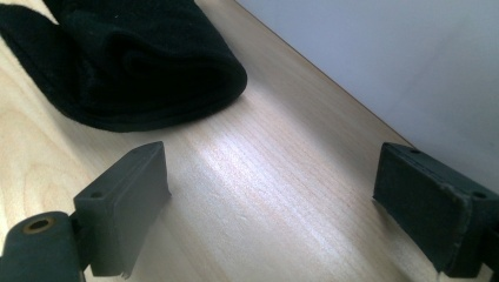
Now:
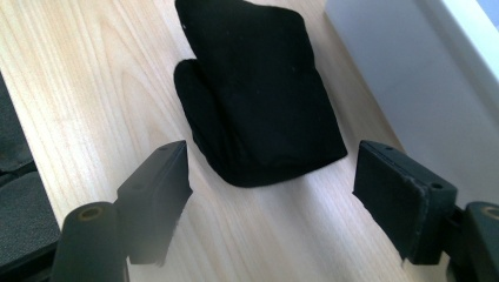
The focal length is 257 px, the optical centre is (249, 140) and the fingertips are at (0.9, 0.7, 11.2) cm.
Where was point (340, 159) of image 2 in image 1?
[246, 91]
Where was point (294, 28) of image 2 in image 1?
out of view
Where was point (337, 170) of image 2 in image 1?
[249, 109]
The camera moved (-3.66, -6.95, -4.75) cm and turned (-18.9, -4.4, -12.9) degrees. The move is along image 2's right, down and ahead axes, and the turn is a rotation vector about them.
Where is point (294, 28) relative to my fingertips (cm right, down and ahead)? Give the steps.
In image 1: out of view, so can't triangulate
Estimated depth ≈ 14.2 cm
Right of the camera = (x − centre x) × depth / focal length = (294 − 249) × 14.2 / 257 = 2.5 cm
Down from the camera = (y − centre y) × depth / focal length = (28 − 140) × 14.2 / 257 = -6.2 cm
Offset = (right, down, depth) − fingertips = (2.5, -6.2, 14.2) − (0.9, 0.7, 11.2) = (1.6, -6.9, 3.0) cm
Between the fingers? no
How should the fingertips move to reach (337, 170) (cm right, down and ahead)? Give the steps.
In image 1: (249, 109)
Lens distortion: small
Corrected for the turn = (249, 109) rotated by (18.9, 4.4, 12.9) degrees = (288, 20)
Parallax in y = 20 − 170 = -150 px
Pixels from centre = 20 − 140 = -120 px
Depth = (focal length × move down − pixels from centre × move ahead) / parallax = (257 × (-6.95) − (-120) × (-4.75)) / (-150) = (-1786.15 − 570) / (-150) = -2356.15 / (-150) = 15.7 cm
Right of the camera = (x − centre x) × depth / focal length = (337 − 249) × 15.7 / 257 = 5.4 cm
Down from the camera = (y − centre y) × depth / focal length = (170 − 140) × 15.7 / 257 = 1.8 cm
Offset = (right, down, depth) − fingertips = (5.4, 1.8, 15.7) − (0.9, 0.7, 11.2) = (4.5, 1.1, 4.5) cm
Between the fingers? no
